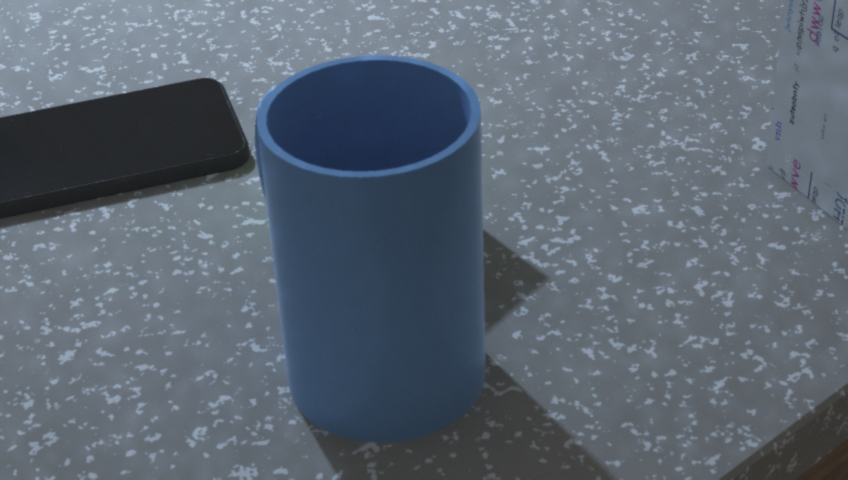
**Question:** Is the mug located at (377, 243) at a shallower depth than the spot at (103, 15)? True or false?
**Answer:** true

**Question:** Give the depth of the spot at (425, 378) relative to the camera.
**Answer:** Its depth is about 20.8 inches.

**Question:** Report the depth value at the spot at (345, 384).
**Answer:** 20.8 inches.

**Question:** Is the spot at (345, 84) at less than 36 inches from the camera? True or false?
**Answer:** true

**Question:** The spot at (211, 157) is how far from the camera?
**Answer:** Roughly 26.4 inches.

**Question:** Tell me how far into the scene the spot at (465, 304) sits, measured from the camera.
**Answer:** About 20.7 inches.

